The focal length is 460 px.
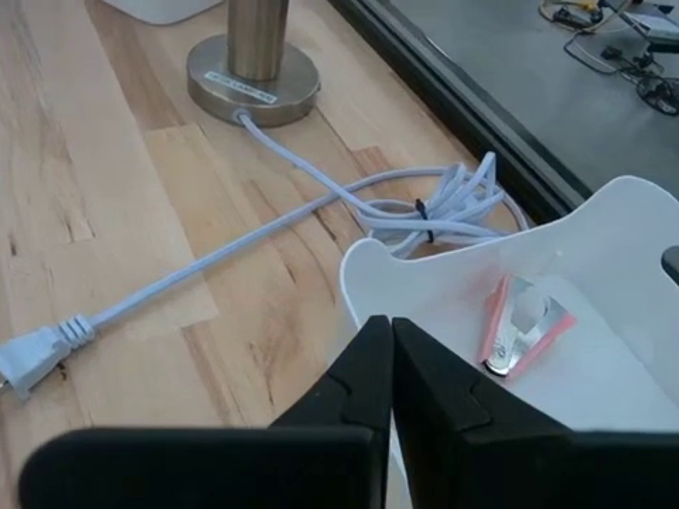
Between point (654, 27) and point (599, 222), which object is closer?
point (599, 222)

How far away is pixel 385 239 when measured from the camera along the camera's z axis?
25.8cm

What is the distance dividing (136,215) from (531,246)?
0.726 ft

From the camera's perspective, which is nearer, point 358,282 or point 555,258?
point 358,282

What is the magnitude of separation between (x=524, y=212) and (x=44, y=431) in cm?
30.4

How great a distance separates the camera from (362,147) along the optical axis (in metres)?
0.338

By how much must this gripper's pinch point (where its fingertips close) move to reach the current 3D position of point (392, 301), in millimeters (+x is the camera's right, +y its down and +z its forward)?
(13, 4, 111)

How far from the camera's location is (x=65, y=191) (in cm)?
26.4

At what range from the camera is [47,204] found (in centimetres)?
25.6

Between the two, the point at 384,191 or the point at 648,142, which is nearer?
the point at 384,191

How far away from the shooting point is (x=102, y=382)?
20.5 centimetres

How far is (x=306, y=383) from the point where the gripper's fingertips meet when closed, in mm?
124

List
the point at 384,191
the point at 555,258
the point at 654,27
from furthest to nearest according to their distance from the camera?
the point at 654,27 → the point at 384,191 → the point at 555,258

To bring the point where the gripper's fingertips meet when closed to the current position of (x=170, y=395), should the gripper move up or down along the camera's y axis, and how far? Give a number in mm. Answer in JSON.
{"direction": "down", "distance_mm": 44}

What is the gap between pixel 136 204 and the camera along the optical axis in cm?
26.8

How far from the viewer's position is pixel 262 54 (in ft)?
1.053

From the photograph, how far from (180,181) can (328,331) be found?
5.23 inches

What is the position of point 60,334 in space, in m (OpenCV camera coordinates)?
(-0.122, 0.035, 0.202)

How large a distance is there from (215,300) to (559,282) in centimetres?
20.6

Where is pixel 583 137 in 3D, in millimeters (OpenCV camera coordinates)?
(1123, -537, 2090)

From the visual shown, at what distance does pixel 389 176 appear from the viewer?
320 millimetres

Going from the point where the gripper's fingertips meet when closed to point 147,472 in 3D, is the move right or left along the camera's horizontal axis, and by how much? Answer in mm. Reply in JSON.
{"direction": "left", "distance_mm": 27}

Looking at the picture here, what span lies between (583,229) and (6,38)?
0.413 meters

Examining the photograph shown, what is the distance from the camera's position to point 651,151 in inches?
83.66

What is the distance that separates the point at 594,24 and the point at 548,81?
2.783 ft

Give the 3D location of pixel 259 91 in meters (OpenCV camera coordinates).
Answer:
(-0.056, -0.116, 0.327)

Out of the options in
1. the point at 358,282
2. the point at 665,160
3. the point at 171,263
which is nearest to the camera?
the point at 358,282
